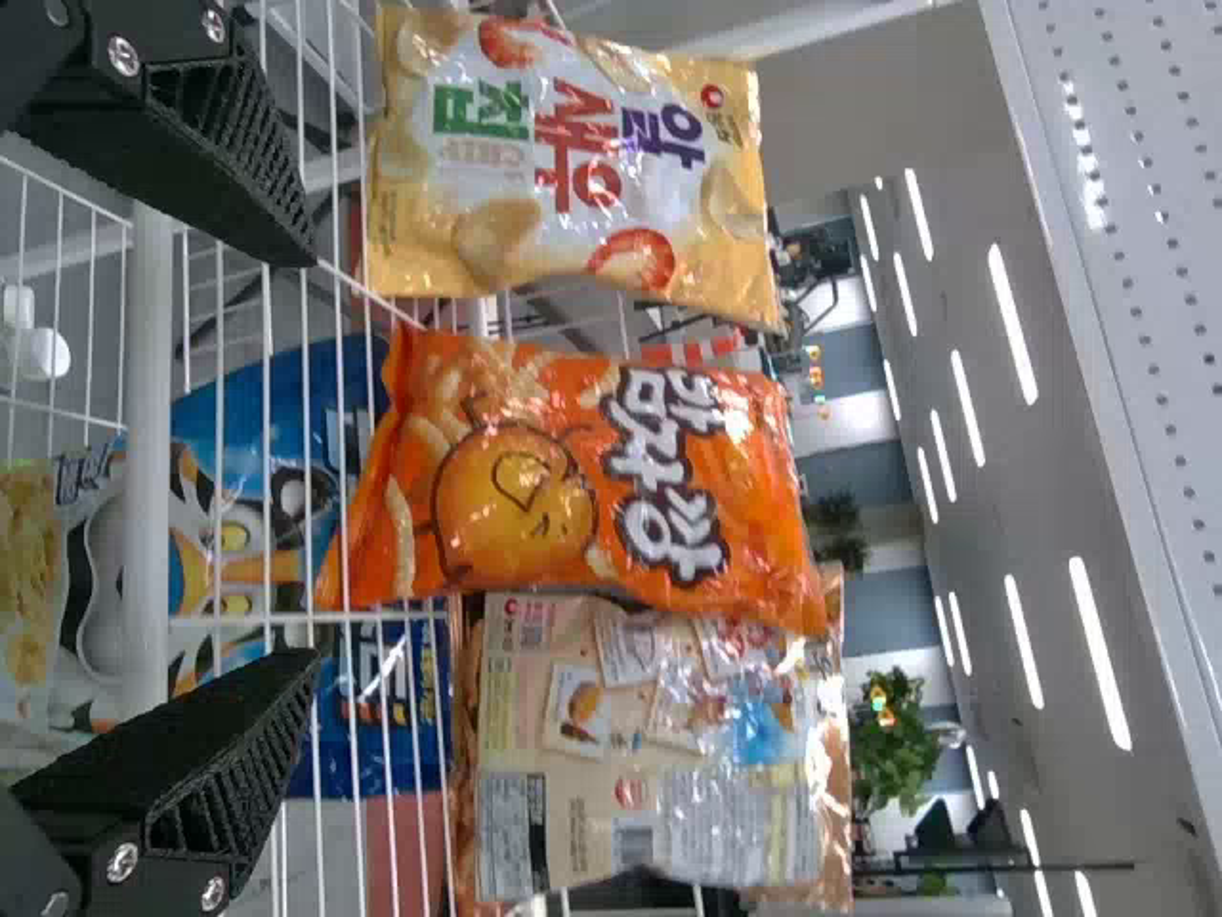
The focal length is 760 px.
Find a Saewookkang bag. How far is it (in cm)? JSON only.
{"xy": [541, 151], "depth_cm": 40.0}
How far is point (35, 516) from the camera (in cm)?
42.1
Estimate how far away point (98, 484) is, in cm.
42.2
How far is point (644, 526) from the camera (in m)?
0.350
